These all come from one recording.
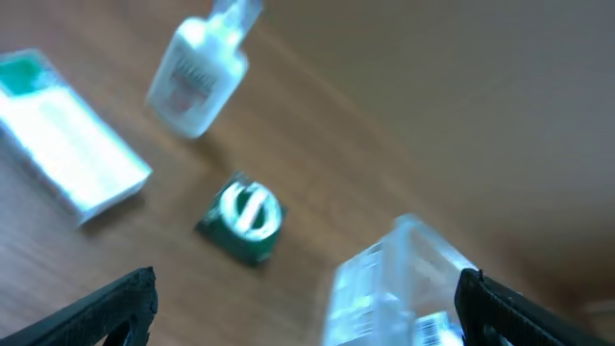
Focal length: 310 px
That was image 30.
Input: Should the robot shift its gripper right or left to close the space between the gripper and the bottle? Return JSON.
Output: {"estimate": "left"}
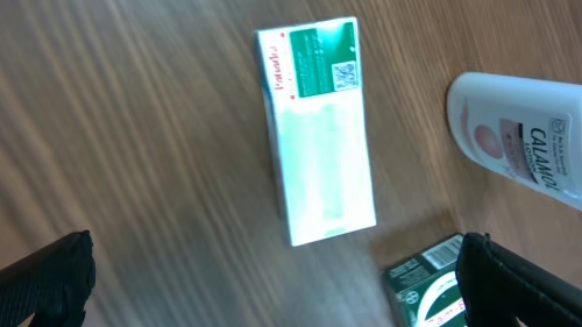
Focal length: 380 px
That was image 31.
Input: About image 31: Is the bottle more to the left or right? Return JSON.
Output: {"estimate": "right"}
